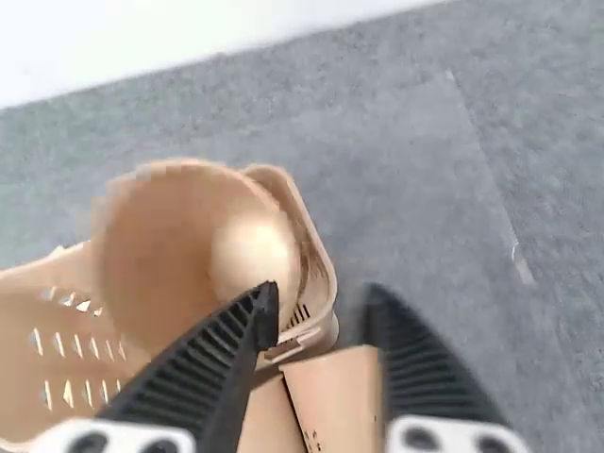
pixel (312,214) range from camera: 13.7 inches.
farther one between pixel (201,421) and pixel (438,226): Pixel (438,226).
distance camera to pixel (429,89): 14.7 inches.
